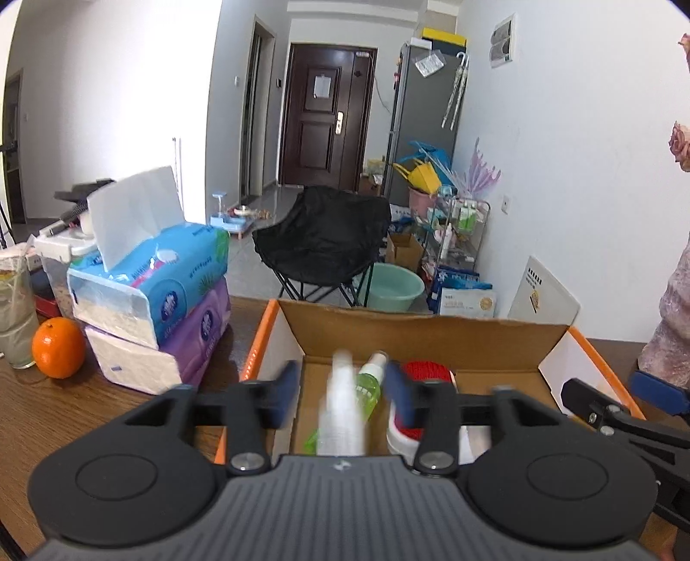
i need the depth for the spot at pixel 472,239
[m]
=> 1.78 meters, roughly.
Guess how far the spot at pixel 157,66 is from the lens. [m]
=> Roughly 1.80 meters.
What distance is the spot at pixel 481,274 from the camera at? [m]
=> It's roughly 1.76 meters from the lens.
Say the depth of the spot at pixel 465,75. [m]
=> 2.14 meters from the camera.
